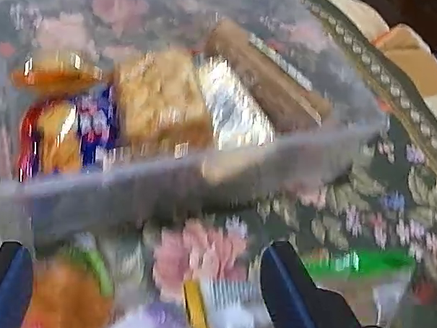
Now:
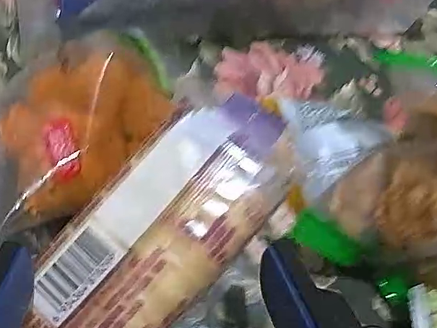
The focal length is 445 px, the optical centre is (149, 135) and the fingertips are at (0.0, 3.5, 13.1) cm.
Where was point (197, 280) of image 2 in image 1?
out of view
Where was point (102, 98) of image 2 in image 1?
[62, 306]
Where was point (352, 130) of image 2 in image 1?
[252, 310]
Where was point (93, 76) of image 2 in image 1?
[56, 290]
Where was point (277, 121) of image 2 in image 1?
[184, 318]
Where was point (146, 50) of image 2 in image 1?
[94, 264]
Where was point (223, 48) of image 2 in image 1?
[162, 231]
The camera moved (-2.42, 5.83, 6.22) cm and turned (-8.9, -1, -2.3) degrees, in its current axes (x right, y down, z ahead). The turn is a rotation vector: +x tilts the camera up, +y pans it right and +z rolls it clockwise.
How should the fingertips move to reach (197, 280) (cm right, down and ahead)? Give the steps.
Match in image 1: out of view, so can't triangulate
Depth ≈ 11.6 cm
Right of the camera = (x - centre x) * depth / focal length = (197 - 149) * 11.6 / 445 = 1.3 cm
Down from the camera = (y - centre y) * depth / focal length = (280 - 135) * 11.6 / 445 = 3.8 cm
From the fingertips = (right, down, depth) - fingertips = (1.3, 3.8, 11.6) - (0.0, 3.5, 13.1) = (1.3, 0.3, -1.5) cm
Between the fingers? yes
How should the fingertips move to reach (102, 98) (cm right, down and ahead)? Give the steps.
Match in image 1: (62, 306)
Lens distortion: too large to triangulate
Depth ≈ 14.0 cm
Right of the camera = (x - centre x) * depth / focal length = (102 - 149) * 14.0 / 445 = -1.5 cm
Down from the camera = (y - centre y) * depth / focal length = (98 - 135) * 14.0 / 445 = -1.2 cm
From the fingertips = (right, down, depth) - fingertips = (-1.5, -1.2, 14.0) - (0.0, 3.5, 13.1) = (-1.5, -4.7, 0.9) cm
Between the fingers? no
